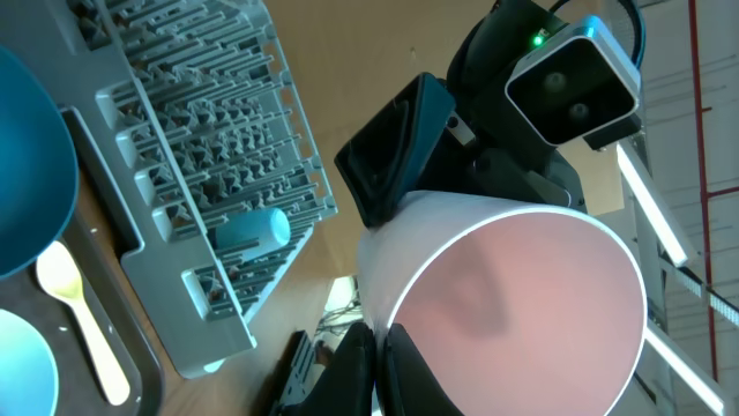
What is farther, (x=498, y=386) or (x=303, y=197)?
(x=303, y=197)

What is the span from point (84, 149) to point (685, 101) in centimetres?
408.1

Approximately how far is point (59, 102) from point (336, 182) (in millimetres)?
691

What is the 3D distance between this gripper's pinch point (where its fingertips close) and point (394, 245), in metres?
0.027

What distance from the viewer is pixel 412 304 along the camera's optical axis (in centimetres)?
14.9

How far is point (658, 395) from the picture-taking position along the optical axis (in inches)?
158.15

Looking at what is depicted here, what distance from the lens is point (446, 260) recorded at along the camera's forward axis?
5.58 inches

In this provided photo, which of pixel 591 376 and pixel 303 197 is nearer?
pixel 591 376

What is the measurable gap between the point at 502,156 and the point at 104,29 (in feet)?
1.186

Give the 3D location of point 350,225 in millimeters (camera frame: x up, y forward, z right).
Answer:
(-48, 1044, -60)

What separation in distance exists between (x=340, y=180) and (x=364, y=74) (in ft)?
0.912

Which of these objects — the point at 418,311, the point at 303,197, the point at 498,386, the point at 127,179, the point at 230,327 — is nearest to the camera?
the point at 498,386

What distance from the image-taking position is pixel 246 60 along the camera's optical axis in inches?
26.08

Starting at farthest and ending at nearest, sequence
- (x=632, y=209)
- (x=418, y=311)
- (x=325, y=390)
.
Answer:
(x=632, y=209), (x=418, y=311), (x=325, y=390)

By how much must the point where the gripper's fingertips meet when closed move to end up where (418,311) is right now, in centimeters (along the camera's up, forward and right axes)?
(-0.7, 5.2, 1.9)

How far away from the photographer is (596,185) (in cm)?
95.1

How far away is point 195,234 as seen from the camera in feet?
1.244

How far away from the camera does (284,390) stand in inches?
23.54

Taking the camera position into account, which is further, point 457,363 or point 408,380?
point 457,363

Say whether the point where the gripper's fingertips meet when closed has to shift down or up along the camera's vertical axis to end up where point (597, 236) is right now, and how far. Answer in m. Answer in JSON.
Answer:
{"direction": "up", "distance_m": 0.026}

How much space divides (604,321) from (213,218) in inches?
19.80

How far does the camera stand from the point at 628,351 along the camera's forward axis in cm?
10.5

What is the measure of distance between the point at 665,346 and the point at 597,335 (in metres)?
4.339

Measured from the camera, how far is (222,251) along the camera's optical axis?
0.512 m

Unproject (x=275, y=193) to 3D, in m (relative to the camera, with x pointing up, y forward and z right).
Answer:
(0.029, 0.732, -0.188)

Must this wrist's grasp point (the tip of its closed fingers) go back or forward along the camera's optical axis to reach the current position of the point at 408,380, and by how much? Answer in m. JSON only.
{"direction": "back", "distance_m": 0.032}

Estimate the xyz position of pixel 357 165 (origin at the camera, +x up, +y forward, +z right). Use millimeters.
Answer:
(20, 178, -7)
